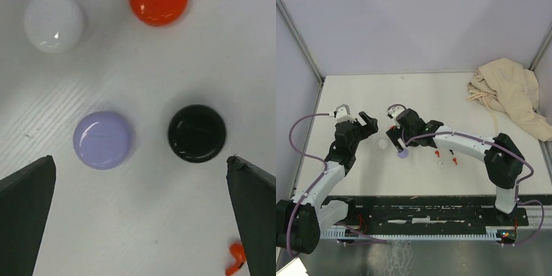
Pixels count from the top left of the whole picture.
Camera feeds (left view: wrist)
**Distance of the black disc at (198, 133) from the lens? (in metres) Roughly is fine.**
Looks like 0.25 metres.

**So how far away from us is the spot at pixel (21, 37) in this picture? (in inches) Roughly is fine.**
It's about 10 inches away.

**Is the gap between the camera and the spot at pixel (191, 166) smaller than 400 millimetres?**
Yes

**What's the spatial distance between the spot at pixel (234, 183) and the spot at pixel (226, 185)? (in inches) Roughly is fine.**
Just about 5 inches.

